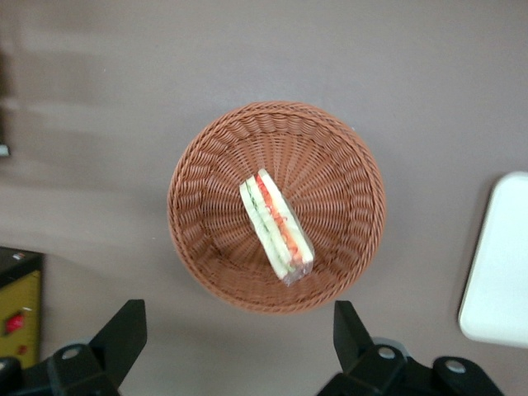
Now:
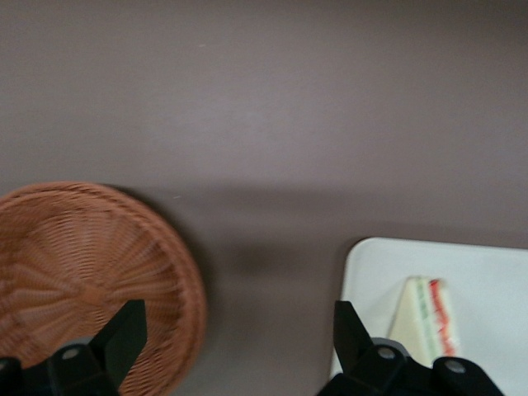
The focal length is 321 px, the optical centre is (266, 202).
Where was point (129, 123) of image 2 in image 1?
[322, 61]
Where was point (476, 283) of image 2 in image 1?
out of view
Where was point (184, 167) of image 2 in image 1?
[363, 104]
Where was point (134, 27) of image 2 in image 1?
out of view
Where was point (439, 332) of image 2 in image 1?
out of view
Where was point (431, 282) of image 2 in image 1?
out of view
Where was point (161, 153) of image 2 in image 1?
[345, 90]
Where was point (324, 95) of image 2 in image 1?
[492, 48]
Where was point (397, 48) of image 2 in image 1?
out of view
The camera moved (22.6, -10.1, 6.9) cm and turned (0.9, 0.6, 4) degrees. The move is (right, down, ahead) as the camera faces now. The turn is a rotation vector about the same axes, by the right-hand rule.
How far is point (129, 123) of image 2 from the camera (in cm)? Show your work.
Same point in image 1: (322, 61)
Lens distortion: small
Corrected for the turn = (322, 61) rotated by (-0.9, -0.6, -4) degrees = (308, 64)
Parallax in x = 308 − 129 = 179 px
Pixels from centre = 308 − 266 = 42 px
Depth = (focal length × move right − pixels from centre × move ahead) / parallax = (321 × 22.6 − 42 × 6.9) / 179 = (7254.6 − 289.8) / 179 = 6964.8 / 179 = 38.9 cm
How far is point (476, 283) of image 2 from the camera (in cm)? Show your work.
Same point in image 1: out of view, so can't triangulate
Depth by eye ≈ 42.1 cm
